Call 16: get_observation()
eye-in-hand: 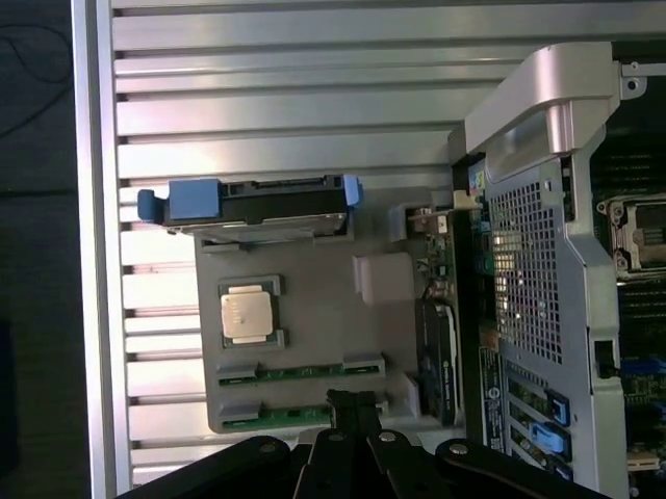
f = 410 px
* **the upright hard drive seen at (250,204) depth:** 22.1 centimeters
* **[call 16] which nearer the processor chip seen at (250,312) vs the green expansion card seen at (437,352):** the green expansion card
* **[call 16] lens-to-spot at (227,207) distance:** 22.1 centimeters
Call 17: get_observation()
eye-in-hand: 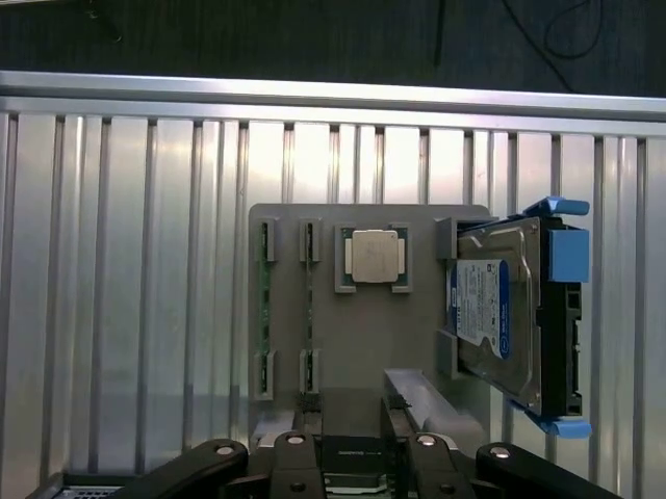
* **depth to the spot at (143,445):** 34.8 centimeters
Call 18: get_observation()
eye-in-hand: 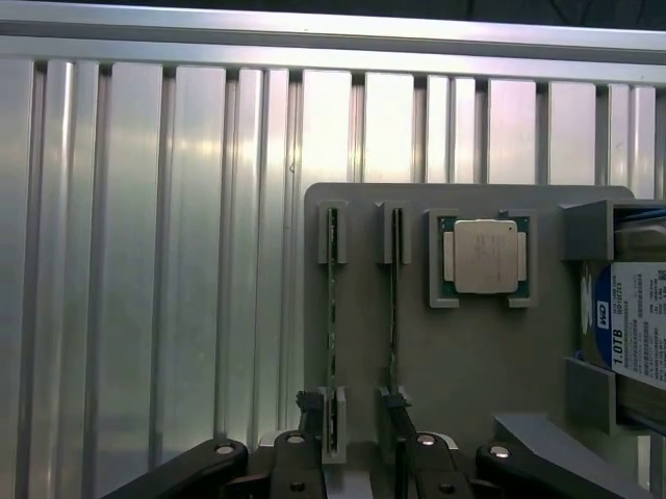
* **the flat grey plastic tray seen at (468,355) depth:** 24.9 centimeters
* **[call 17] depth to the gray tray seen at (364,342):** 34.8 centimeters
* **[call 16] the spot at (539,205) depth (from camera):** 25.5 centimeters
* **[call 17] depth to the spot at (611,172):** 36.8 centimeters
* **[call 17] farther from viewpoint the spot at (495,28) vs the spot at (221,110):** the spot at (495,28)
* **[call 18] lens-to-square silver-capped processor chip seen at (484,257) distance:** 23.7 centimeters
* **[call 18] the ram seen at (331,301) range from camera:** 22.5 centimeters
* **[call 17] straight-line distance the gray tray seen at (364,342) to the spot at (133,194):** 23.6 centimeters
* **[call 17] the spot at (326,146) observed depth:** 36.0 centimeters
